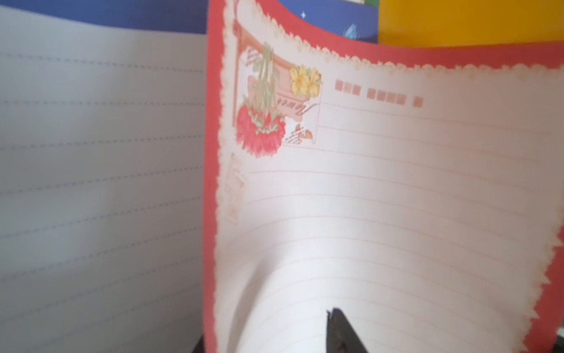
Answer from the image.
(1) Can you tell how far the surface at (300, 207) is from the camera (mm)?
Solution: 114 millimetres
(2) So how far away from us is the surface at (292, 253) in this picture (mm)?
Solution: 114 millimetres
(3) Let me know the depth of the surface at (483, 260). Measure in mm.
Solution: 110 millimetres
(4) Relative to the camera, is the surface at (87, 131) nearer than the surface at (451, 52)? Return a boolean.
Solution: true
(5) Along the viewing direction, how far away is the surface at (514, 52) (mm)?
Solution: 91 millimetres
(6) If you stretched a string from the surface at (292, 253) straight to the surface at (300, 207), how long would it be (mm)?
Solution: 18 millimetres
(7) does the surface at (430, 107) sit further than 50 millimetres away from the lens
Return a boolean.
Solution: true
